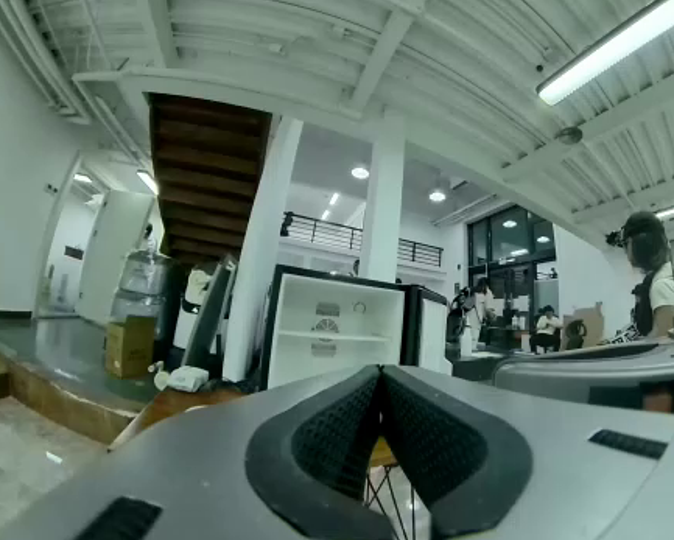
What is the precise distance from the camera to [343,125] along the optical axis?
2380mm

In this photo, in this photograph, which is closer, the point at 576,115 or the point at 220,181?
the point at 576,115

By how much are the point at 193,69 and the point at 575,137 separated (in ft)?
13.206

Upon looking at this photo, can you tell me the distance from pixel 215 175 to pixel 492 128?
3835mm

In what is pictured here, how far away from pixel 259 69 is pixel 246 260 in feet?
6.589

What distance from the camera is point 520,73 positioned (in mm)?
1394

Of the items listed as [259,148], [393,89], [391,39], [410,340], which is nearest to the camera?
[410,340]

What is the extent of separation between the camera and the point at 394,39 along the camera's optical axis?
1.387 meters

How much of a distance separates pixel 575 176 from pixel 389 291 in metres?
4.235

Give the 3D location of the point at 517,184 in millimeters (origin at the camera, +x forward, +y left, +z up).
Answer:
(2889, -2812, 1352)

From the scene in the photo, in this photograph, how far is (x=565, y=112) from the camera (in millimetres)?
1552

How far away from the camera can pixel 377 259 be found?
2074 mm

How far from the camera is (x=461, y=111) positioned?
2.136 meters

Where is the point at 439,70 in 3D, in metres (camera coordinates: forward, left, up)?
(1.717, -0.937, 1.980)

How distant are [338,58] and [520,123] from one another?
224.8 centimetres

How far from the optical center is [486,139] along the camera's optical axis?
95.16 inches

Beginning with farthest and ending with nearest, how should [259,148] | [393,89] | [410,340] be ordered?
[259,148], [393,89], [410,340]

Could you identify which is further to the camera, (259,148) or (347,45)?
(259,148)

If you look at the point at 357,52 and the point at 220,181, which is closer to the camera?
the point at 357,52

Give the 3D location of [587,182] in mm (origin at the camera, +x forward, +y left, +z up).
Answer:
(2458, -4178, 1455)

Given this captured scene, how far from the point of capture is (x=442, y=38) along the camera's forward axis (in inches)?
54.30

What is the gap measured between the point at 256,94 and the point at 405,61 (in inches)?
61.23

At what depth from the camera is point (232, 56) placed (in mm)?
1910
